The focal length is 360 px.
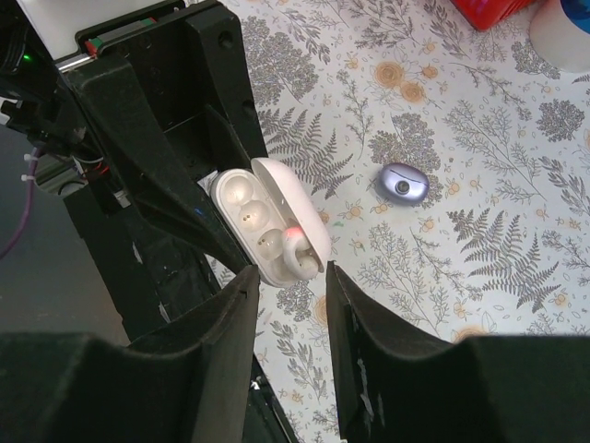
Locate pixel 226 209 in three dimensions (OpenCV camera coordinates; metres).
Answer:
(-0.033, -0.008, 0.172)

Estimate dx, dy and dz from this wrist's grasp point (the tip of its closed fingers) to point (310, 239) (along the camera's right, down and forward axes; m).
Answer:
(0.008, -0.013, 0.022)

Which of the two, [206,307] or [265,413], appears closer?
[206,307]

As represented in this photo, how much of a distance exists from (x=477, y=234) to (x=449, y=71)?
0.742 feet

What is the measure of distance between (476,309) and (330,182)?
0.781 feet

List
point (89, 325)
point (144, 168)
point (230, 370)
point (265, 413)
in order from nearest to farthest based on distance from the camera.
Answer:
1. point (230, 370)
2. point (144, 168)
3. point (265, 413)
4. point (89, 325)

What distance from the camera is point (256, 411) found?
0.434m

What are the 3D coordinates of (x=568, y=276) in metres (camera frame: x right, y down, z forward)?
(0.333, 0.062, 0.437)

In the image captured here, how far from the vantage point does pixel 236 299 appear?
0.102 m

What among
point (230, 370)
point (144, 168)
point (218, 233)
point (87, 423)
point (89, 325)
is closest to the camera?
point (87, 423)

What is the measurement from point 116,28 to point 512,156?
47.7 cm

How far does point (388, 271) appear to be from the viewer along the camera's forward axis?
0.451 m

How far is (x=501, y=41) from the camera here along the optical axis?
1.622 feet

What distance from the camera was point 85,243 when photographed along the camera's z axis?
480 millimetres

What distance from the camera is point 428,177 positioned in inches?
18.41

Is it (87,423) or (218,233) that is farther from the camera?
(218,233)

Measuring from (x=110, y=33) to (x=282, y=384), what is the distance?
15.78 inches

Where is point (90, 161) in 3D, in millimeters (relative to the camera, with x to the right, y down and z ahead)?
(-271, -84, 476)

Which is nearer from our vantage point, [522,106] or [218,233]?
[218,233]

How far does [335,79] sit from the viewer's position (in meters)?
0.498

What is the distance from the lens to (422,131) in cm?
47.9

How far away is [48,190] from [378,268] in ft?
1.505

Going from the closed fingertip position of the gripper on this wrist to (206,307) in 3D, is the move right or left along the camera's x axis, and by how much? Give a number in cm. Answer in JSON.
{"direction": "left", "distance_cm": 2.2}

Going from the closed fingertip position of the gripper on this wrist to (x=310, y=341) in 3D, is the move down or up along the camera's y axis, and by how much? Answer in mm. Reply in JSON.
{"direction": "down", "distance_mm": 123}

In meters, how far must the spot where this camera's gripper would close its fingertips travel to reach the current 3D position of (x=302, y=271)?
0.029

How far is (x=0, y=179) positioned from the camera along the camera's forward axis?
0.502 metres

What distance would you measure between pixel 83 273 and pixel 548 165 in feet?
2.041
